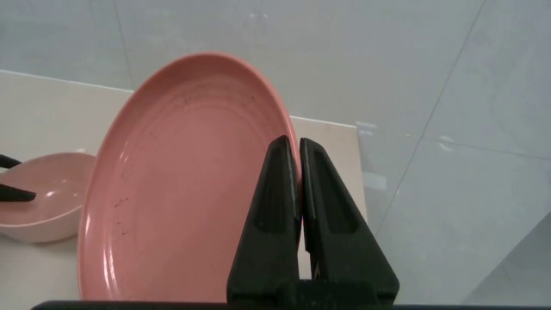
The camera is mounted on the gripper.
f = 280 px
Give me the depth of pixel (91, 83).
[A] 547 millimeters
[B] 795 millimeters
[B]
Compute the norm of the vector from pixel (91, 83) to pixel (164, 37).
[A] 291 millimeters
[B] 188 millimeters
[A]
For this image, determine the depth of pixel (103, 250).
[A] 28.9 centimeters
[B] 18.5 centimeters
[B]
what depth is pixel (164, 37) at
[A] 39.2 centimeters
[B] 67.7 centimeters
[B]
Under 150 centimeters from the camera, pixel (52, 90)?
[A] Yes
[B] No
[A]
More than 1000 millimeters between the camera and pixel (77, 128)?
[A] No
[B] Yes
[A]
